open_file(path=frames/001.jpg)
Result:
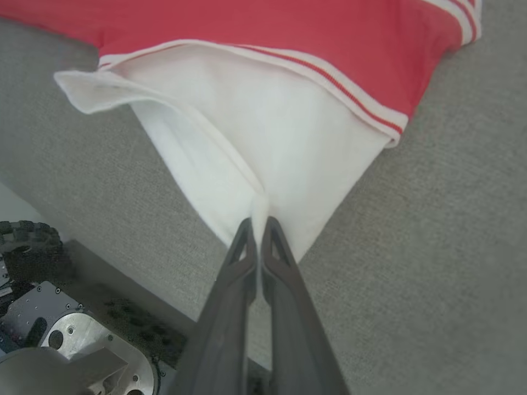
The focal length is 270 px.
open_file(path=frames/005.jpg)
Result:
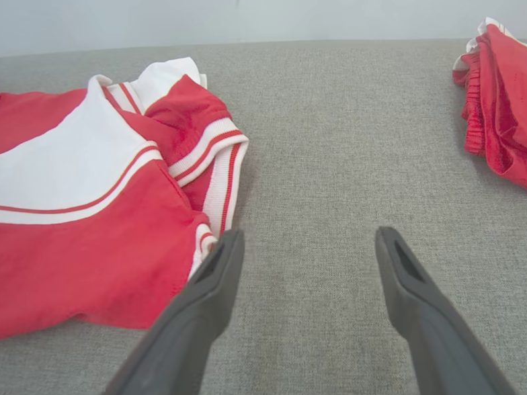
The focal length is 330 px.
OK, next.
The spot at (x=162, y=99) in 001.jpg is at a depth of 14.6 cm.
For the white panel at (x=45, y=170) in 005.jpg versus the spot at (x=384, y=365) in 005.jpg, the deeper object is the white panel at (x=45, y=170) in 005.jpg.
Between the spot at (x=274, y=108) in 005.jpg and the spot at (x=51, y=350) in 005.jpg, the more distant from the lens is the spot at (x=274, y=108) in 005.jpg.
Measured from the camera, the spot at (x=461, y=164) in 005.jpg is 21.8 cm away.
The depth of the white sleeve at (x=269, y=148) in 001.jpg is 13.3 cm.
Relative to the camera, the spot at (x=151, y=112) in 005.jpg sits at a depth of 22.6 cm.
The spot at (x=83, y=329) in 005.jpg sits 18.9 cm from the camera.
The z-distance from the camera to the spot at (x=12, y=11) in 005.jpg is 60.1 cm.
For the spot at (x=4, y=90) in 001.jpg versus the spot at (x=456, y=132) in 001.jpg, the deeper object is the spot at (x=4, y=90) in 001.jpg.
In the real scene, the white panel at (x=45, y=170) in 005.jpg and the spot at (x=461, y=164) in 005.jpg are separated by 29.7 cm, point to point.
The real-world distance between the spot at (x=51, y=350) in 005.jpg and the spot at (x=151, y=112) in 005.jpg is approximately 14.7 cm.
